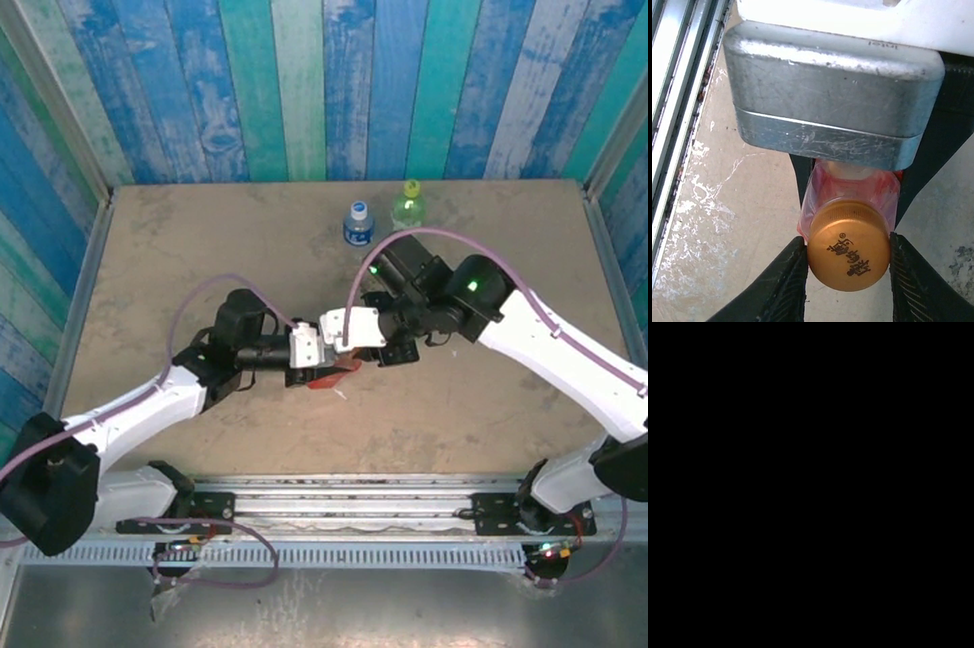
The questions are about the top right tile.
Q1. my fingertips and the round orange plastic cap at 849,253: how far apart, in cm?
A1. approx. 0.7 centimetres

